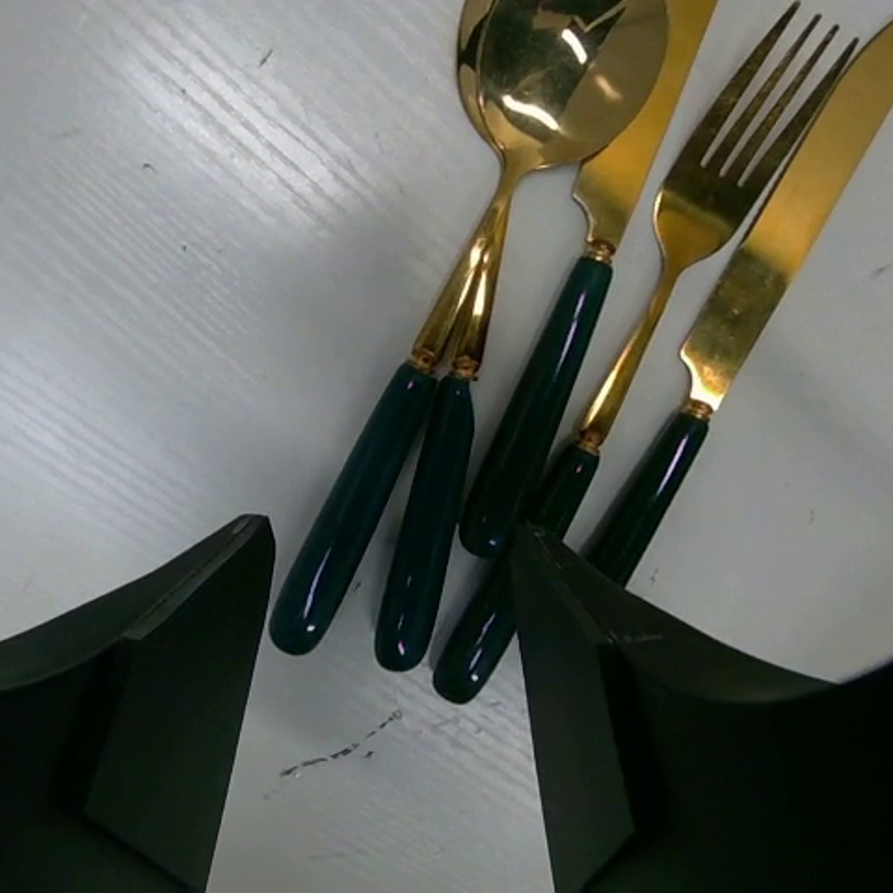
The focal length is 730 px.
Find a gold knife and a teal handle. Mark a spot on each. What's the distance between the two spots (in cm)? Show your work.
Gold knife: pixel (763, 265), depth ≈ 18.8 cm
Teal handle: pixel (326, 566), depth ≈ 18.7 cm
Gap in the image plane ≈ 13.7 cm
Depth gap = 18.8 - 18.7 = 0.1 cm
Straight-line distance = sqrt(gap in the image plane^2 + depth gap^2) = sqrt(13.7^2 + 0.1^2) = 13.7 cm
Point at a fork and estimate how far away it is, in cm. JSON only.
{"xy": [719, 177], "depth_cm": 18.1}
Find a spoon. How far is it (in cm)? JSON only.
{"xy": [566, 69], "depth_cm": 17.1}
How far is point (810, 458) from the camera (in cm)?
20.4
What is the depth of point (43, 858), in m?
0.07
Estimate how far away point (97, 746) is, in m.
0.07
